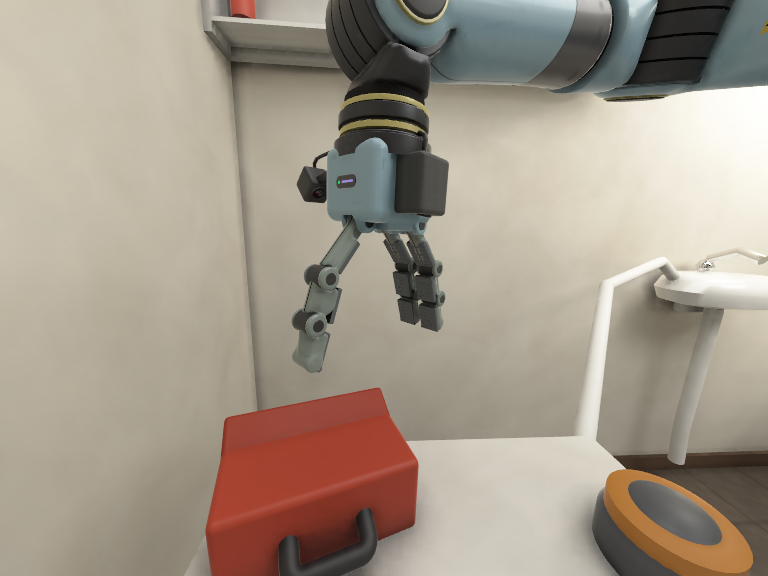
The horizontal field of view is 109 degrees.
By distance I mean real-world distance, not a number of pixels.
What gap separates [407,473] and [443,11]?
1.342 ft

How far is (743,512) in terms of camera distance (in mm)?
1256

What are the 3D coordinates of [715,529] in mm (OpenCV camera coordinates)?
(332, 242, 277)

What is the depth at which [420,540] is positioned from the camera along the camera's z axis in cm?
32.5

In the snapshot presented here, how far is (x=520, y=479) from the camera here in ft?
1.343

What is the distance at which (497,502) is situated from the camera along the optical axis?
37.4cm

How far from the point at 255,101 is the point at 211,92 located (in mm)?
179

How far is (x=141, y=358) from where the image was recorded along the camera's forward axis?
605mm

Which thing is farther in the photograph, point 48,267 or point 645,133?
point 645,133

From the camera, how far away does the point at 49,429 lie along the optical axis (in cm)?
42.9

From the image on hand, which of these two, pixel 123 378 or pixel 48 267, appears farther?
pixel 123 378

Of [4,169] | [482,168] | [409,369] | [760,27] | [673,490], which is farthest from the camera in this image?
[409,369]

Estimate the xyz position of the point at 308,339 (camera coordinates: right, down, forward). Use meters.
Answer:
(-0.047, 0.032, 0.172)

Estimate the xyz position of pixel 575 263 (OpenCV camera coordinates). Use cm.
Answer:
(84.9, -10.9, 122.6)

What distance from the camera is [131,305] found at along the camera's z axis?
22.73 inches

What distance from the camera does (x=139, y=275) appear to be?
1.959 feet

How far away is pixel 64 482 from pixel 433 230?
1.156m

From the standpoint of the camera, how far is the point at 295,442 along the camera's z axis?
34.8 cm

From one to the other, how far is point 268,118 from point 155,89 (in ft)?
1.444

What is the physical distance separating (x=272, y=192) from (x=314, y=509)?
106.5cm

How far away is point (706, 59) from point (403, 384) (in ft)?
4.080

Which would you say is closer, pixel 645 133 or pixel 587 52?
pixel 587 52

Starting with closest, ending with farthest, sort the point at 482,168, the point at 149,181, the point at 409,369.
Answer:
1. the point at 149,181
2. the point at 482,168
3. the point at 409,369
